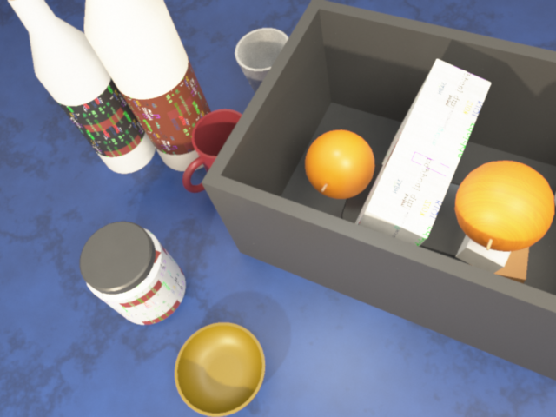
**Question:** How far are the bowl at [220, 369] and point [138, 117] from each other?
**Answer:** Looks like 310 mm.

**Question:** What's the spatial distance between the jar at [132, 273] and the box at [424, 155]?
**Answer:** Best guess: 313 mm.

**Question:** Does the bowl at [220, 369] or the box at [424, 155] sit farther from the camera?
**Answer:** The bowl is farther.

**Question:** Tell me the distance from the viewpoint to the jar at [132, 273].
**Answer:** It's about 594 mm away.

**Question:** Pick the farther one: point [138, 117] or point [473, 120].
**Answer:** Point [138, 117], it's more distant.

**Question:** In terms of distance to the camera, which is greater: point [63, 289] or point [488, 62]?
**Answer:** Point [63, 289], it's more distant.

